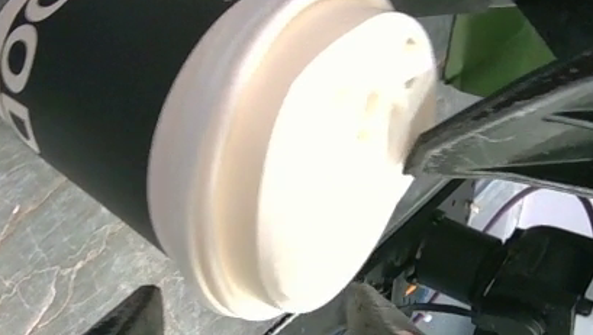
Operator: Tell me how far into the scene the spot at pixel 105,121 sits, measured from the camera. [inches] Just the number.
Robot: 5.8
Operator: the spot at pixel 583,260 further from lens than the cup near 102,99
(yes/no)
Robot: Yes.
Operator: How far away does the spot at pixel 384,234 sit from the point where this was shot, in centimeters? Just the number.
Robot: 50.4
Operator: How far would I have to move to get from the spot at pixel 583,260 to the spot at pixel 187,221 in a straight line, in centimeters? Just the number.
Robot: 41.4
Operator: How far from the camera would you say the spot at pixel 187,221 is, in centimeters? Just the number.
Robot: 13.2
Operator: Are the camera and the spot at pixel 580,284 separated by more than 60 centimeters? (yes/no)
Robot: No.
